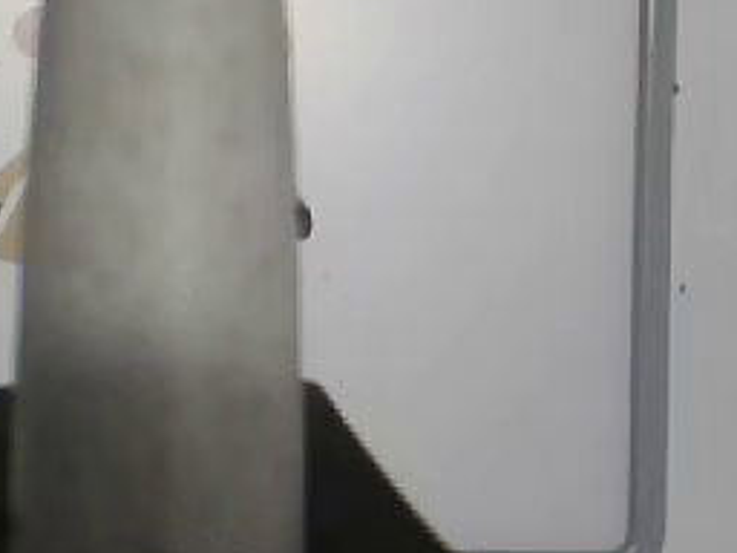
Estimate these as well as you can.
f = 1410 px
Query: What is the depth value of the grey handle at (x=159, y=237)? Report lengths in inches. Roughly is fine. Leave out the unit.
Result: 3
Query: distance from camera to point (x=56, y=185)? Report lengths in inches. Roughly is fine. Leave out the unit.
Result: 3
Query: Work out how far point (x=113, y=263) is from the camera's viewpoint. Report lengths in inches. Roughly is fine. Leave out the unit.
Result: 3
